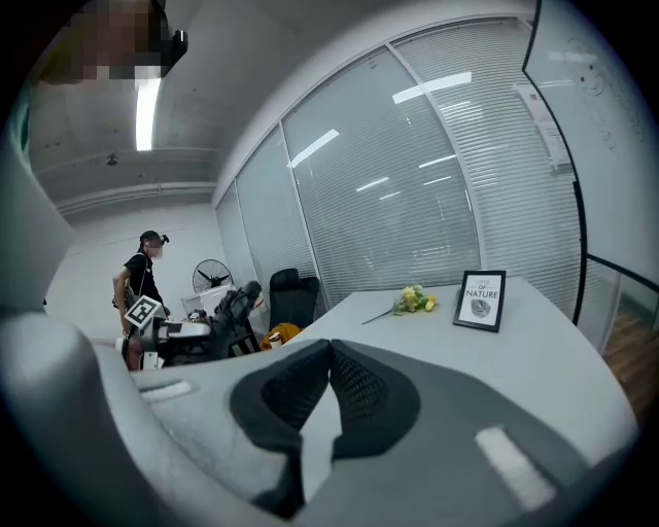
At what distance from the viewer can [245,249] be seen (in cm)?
202.7

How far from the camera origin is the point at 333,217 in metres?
1.097

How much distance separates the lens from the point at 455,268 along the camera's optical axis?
27.64 inches

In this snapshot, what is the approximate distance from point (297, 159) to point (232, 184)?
143.1 centimetres

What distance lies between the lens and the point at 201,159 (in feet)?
7.027

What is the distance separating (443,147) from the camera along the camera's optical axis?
59.2cm

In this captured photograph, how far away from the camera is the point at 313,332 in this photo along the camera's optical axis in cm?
67.4

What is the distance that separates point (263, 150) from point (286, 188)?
0.657 meters

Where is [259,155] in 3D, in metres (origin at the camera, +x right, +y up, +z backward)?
(-0.778, 1.206, -1.449)

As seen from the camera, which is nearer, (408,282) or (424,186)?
(424,186)

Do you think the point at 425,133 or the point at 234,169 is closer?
the point at 425,133

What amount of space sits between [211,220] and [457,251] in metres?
3.578

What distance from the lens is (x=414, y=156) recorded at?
69.4 cm

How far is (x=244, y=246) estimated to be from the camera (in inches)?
79.87

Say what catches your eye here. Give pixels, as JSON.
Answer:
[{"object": "ceiling strip light", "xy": [147, 109]}]

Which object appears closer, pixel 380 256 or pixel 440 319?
pixel 440 319

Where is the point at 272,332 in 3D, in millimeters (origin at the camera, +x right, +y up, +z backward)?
(-439, -536, -1097)

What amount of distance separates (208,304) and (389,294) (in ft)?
4.972
